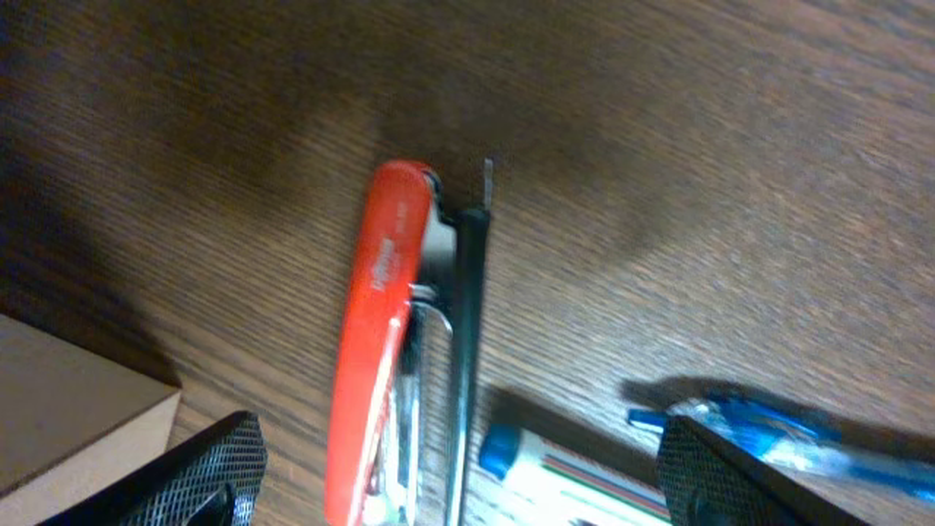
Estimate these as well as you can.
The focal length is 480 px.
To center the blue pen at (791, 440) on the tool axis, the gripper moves 0.088 metres to the right and 0.024 metres down.
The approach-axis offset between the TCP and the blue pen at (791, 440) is 0.023 metres.
